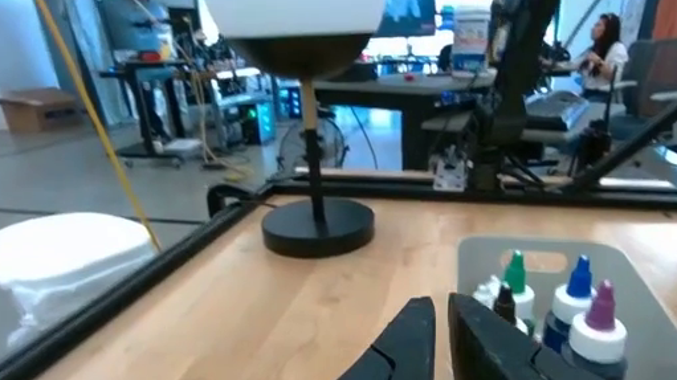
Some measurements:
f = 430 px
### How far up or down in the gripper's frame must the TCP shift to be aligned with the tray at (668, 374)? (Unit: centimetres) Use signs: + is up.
-12

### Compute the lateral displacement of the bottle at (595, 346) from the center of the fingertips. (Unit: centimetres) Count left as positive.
-10

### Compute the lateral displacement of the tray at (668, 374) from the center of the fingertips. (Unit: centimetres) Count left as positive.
-16

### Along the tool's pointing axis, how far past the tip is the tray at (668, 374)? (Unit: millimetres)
124

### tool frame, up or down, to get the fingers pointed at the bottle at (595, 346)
down

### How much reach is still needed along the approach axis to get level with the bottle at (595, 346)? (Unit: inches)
4

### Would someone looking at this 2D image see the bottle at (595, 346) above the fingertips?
no

